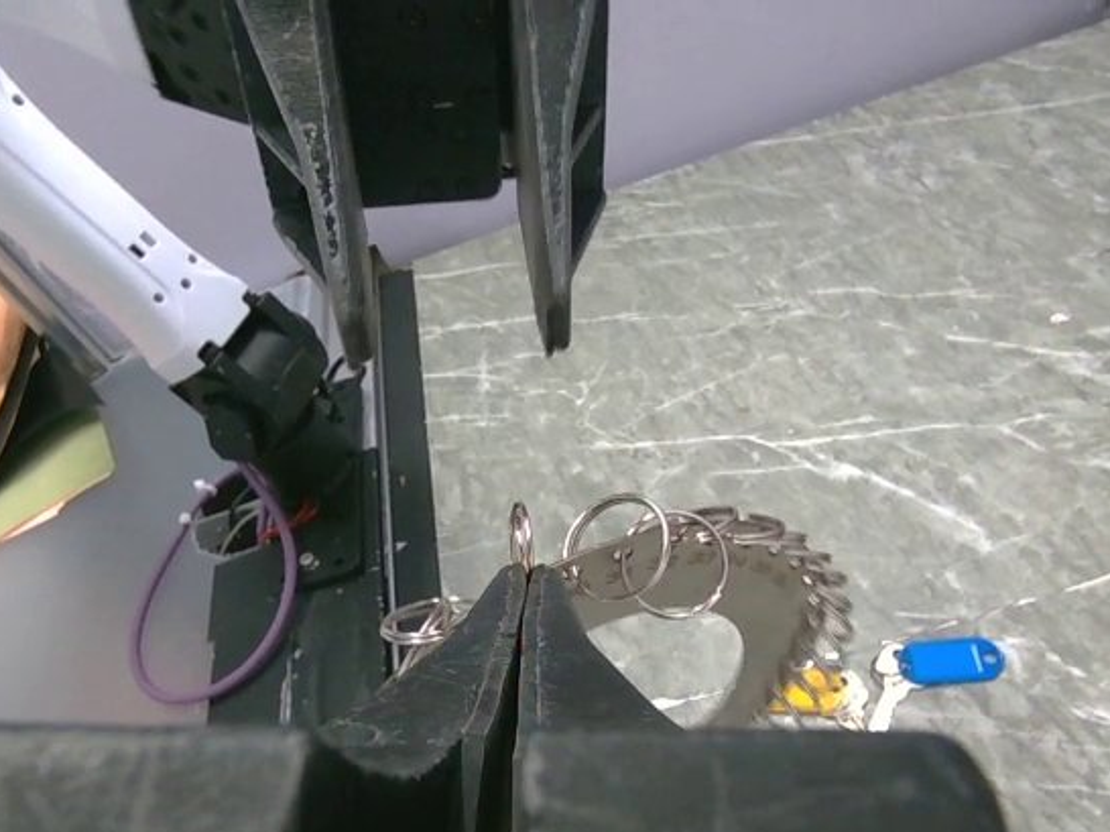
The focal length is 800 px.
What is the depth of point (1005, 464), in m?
0.459
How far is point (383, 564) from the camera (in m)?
0.541
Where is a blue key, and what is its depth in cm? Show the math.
Position in the image: (954, 660)
Edges: (899, 665), (1004, 657)
Span in pixels = √((1004 - 899)² + (665 - 657)²) = 105 px
True span ≈ 5.0 cm
Depth = focal length × true span / span in pixels = 800 × 5.0 / 105 = 38.1 cm
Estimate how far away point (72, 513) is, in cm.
66.2
